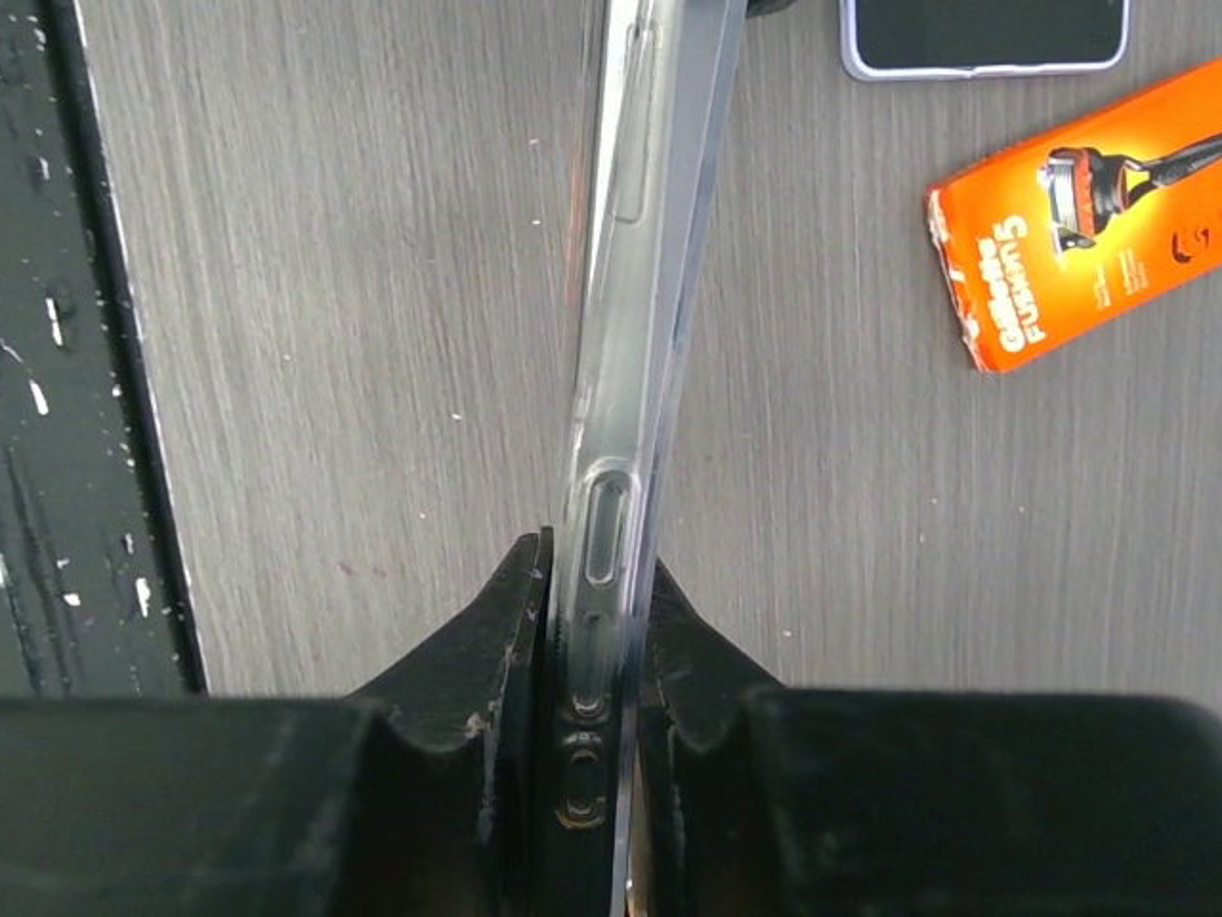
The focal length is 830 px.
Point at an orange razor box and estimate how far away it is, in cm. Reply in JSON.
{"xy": [1104, 211], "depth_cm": 41.3}
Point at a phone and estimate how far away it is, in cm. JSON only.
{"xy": [957, 42], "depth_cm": 39.0}
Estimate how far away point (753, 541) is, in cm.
43.2
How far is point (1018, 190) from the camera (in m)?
0.402
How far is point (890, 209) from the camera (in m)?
0.410
